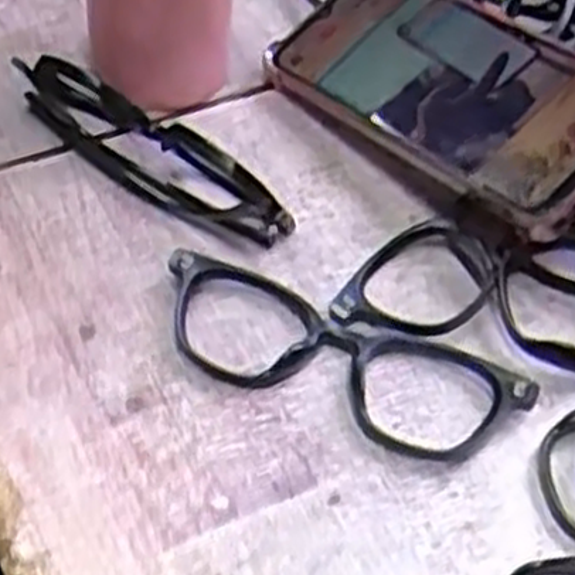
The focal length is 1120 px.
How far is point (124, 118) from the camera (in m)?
0.456
